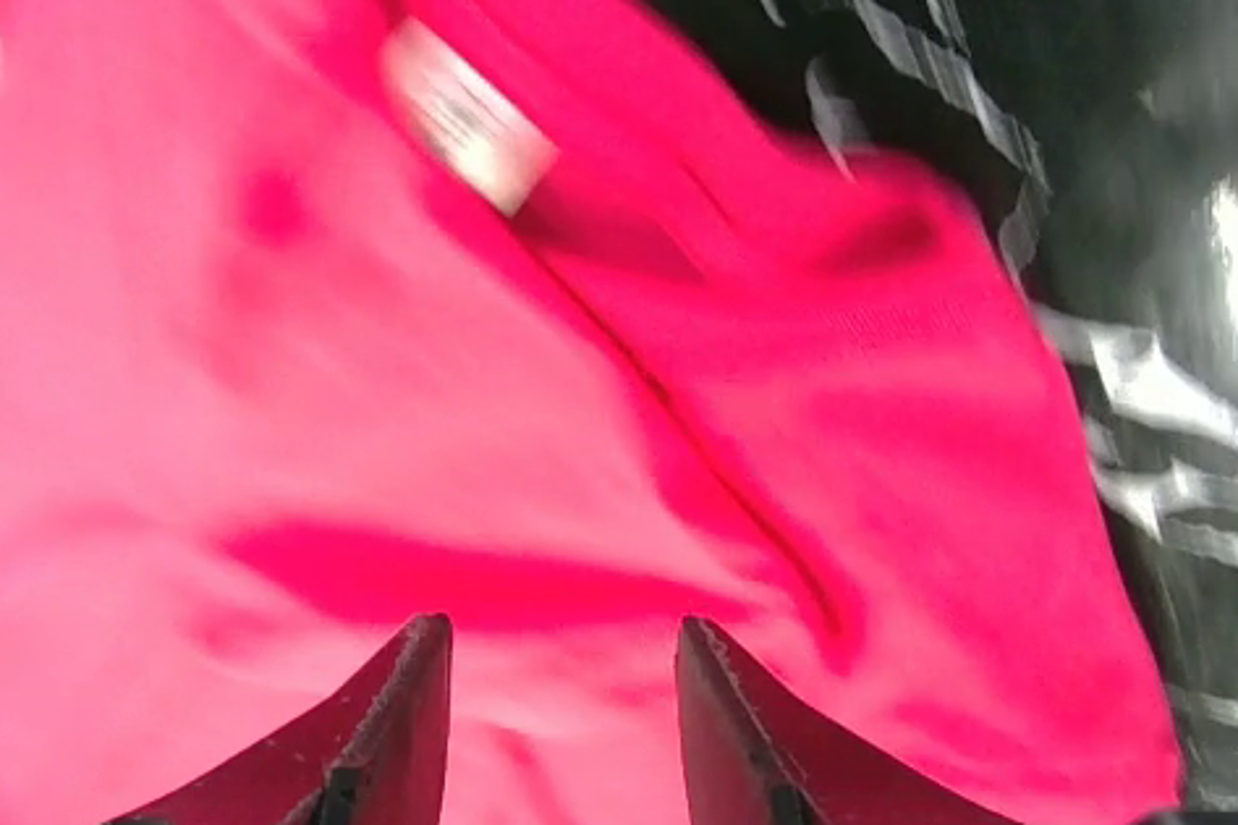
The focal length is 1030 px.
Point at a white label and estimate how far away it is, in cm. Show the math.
Location: (472, 129)
Edges: (385, 48), (533, 185)
Apparent size = √((533 - 385)² + (185 - 48)²) = 202 px
Physical size ≈ 3.7 cm
Depth = focal length × physical size / apparent size = 1030 × 3.7 / 202 = 18.9 cm
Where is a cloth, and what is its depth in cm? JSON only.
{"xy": [263, 399], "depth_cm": 24.7}
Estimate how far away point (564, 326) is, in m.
0.201
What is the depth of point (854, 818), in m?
0.078
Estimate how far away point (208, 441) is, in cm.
26.1
